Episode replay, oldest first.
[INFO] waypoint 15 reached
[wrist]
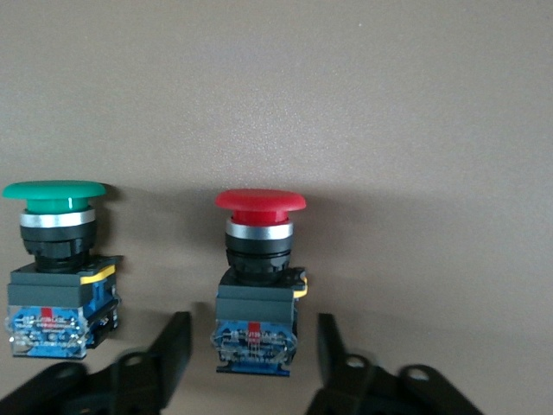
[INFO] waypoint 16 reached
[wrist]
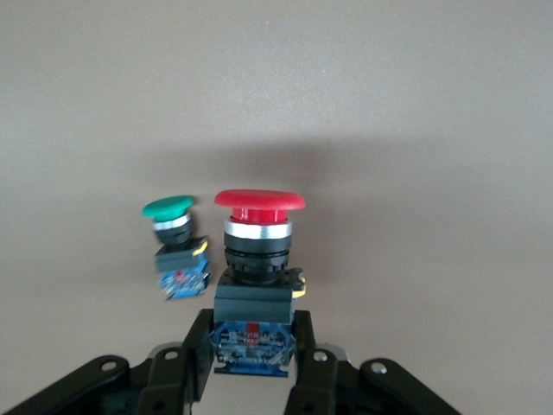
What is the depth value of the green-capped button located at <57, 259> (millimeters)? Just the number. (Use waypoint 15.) 146
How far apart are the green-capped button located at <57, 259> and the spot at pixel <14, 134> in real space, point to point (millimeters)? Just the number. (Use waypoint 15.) 73
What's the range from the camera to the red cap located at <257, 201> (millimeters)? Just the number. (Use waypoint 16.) 137
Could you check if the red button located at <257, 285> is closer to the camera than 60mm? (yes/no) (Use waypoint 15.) no
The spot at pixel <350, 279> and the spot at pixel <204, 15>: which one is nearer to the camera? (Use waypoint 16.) spot at pixel <204, 15>
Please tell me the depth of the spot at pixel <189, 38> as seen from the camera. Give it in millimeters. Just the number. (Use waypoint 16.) 249
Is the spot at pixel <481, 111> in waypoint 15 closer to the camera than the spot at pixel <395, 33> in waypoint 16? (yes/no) yes
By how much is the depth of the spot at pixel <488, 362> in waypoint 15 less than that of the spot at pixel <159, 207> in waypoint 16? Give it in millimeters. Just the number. 85
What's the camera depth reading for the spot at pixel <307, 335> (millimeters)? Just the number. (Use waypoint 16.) 133
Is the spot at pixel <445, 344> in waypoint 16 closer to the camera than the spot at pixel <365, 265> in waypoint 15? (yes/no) no
